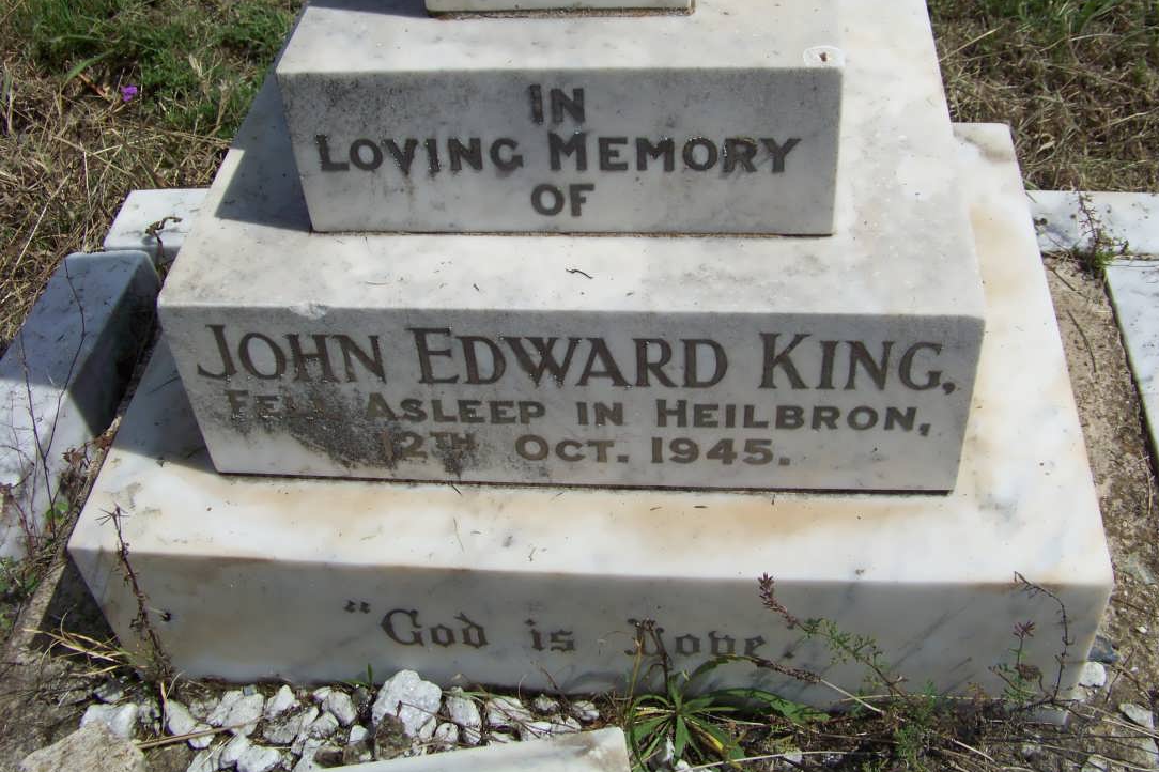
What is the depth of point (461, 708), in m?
1.055
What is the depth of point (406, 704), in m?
1.044
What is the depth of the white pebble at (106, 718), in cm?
96.6
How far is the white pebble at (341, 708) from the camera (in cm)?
107.2
